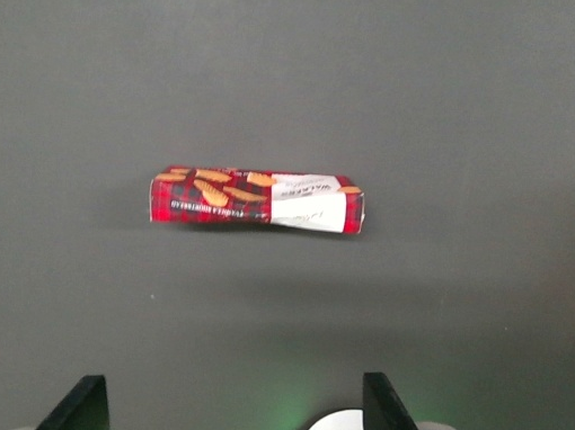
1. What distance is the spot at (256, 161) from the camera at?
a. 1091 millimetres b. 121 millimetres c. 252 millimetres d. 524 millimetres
d.
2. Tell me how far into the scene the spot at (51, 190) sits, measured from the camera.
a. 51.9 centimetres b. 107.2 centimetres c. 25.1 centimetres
a.
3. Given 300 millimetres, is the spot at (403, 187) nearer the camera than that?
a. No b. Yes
a.
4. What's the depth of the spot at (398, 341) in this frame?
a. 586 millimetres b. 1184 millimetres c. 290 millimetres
a.
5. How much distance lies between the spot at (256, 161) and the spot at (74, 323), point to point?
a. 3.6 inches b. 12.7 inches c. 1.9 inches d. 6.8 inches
b.
